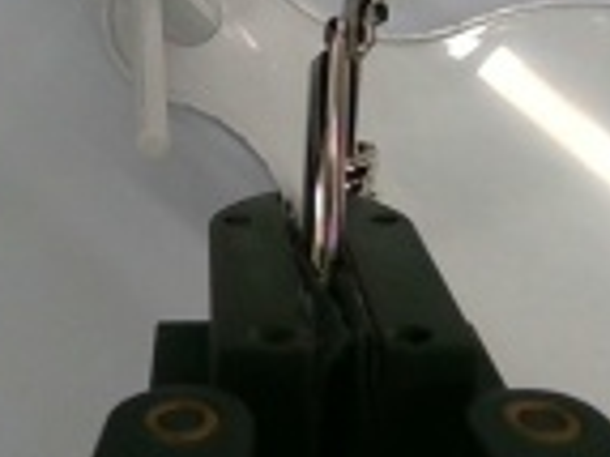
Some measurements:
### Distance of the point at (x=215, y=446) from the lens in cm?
7 cm

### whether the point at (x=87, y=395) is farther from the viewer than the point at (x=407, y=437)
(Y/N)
Y

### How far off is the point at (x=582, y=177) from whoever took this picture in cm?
29 cm

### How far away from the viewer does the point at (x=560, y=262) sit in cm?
29 cm

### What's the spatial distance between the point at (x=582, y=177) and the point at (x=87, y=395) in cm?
18 cm

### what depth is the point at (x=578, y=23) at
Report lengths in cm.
29 cm

